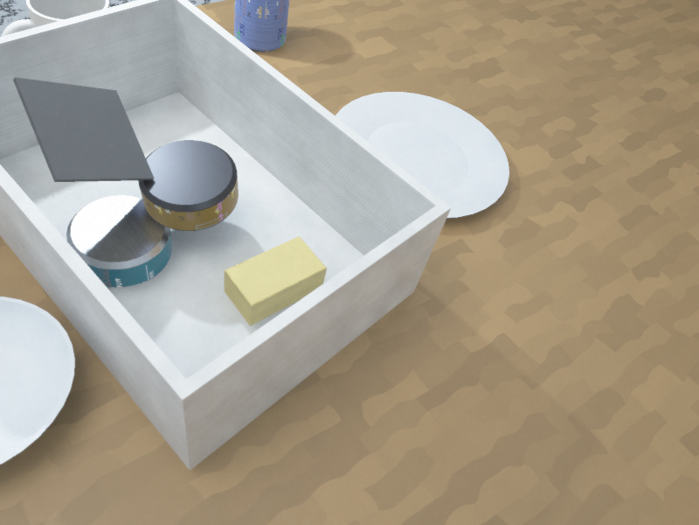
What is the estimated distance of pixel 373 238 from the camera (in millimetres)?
559

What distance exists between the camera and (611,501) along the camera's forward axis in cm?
47.4

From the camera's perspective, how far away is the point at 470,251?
61.8 centimetres

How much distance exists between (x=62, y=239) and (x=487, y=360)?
36.7 cm

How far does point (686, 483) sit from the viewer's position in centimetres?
49.5

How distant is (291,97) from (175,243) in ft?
0.575

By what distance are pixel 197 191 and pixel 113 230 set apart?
8.2 cm

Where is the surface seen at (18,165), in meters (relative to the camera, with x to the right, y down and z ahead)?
(-0.327, -0.096, 0.579)

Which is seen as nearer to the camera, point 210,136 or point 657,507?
point 657,507

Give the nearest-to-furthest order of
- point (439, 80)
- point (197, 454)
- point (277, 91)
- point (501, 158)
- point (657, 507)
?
point (197, 454) → point (657, 507) → point (277, 91) → point (501, 158) → point (439, 80)

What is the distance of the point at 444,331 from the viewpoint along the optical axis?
54.9 centimetres

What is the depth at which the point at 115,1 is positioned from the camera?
233.0 centimetres

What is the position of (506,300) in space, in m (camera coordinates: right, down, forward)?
(0.157, 0.038, 0.585)

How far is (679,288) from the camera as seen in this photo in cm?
63.9

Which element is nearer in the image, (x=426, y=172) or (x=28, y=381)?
(x=28, y=381)

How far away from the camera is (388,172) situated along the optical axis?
49.9 centimetres

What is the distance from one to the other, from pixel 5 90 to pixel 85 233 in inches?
6.51
